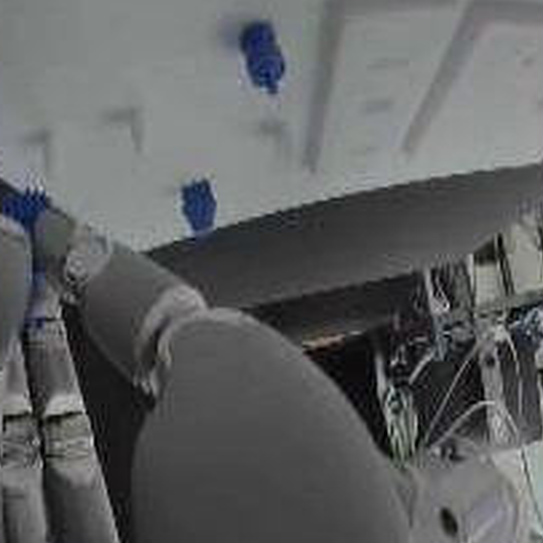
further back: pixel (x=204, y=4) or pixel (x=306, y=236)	Pixel (x=306, y=236)
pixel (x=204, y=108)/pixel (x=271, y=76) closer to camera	Pixel (x=271, y=76)
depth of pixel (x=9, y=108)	4.4 in
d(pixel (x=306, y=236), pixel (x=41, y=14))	12.2 in
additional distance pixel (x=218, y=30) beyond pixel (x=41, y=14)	1.4 in
